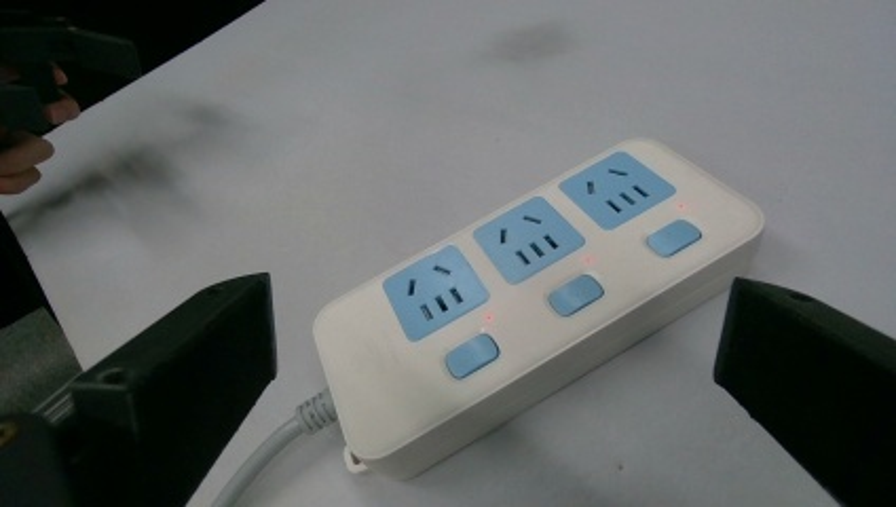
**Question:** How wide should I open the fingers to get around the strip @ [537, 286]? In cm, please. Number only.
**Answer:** 7.2

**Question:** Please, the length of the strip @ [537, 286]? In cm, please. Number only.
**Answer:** 18.0

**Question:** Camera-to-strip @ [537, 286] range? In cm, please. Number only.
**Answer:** 16.7

